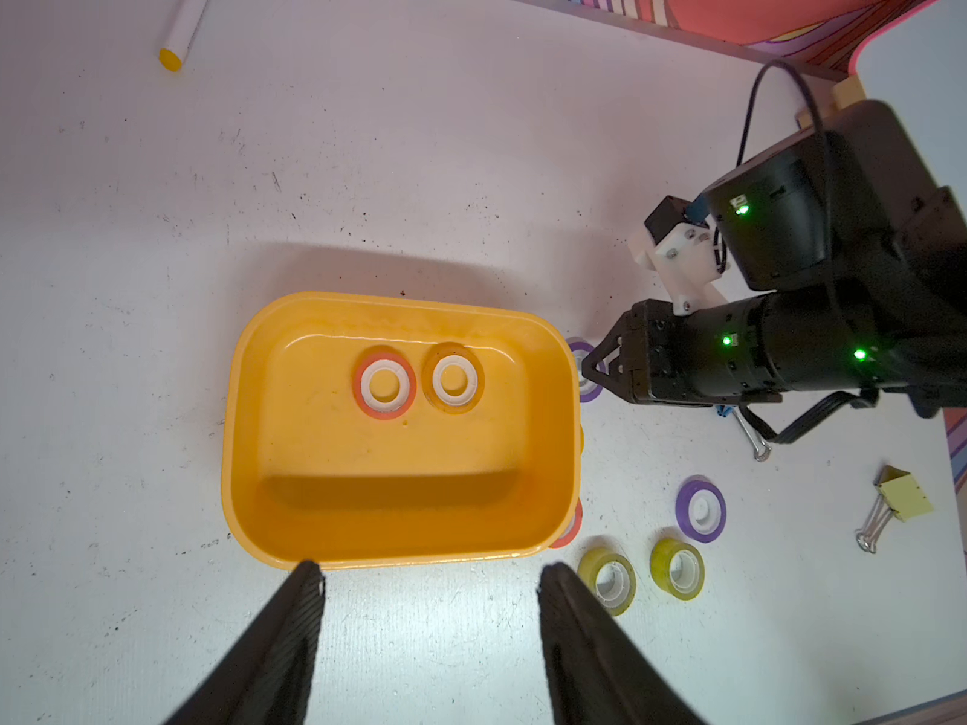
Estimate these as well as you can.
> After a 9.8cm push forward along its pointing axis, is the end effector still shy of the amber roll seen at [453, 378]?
yes
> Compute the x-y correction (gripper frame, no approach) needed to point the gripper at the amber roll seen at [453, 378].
right by 2.2cm and down by 8.5cm
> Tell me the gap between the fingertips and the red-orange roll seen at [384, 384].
around 24.4cm
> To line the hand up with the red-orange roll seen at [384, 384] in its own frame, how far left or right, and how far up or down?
left by 3.6cm and down by 8.2cm
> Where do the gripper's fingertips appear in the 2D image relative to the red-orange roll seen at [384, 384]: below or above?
below
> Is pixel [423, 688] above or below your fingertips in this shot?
below
